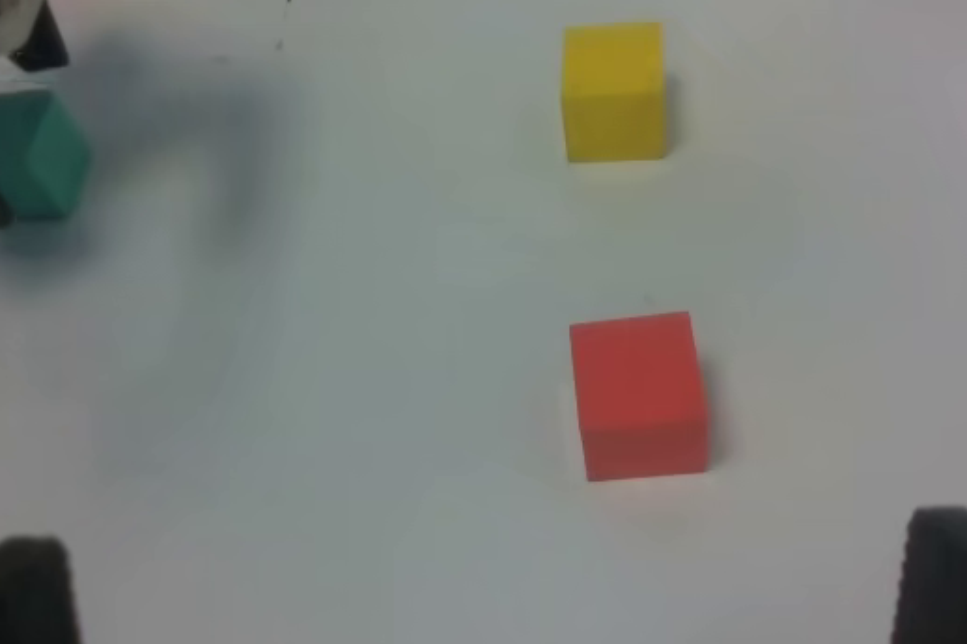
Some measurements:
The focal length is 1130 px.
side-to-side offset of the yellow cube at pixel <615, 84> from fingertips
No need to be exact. Right 77 mm.
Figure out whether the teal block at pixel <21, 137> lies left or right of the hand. Left.
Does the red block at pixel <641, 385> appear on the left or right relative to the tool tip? Right.
